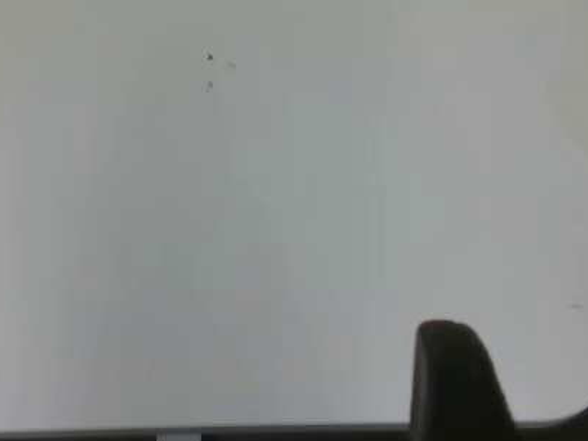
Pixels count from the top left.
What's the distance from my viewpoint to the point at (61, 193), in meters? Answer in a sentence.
The camera is separated from the point at (61, 193) by 0.522m.
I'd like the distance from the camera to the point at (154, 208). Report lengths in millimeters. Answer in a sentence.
The point at (154, 208) sits 518mm from the camera.
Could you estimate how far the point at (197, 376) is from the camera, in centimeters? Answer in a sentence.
From the lens, the point at (197, 376) is about 47.8cm away.
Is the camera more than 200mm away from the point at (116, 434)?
yes
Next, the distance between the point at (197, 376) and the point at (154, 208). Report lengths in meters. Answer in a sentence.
distance from the point at (197, 376) to the point at (154, 208) is roughly 0.104m
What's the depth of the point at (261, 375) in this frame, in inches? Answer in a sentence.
The range from the camera to the point at (261, 375) is 18.8in.
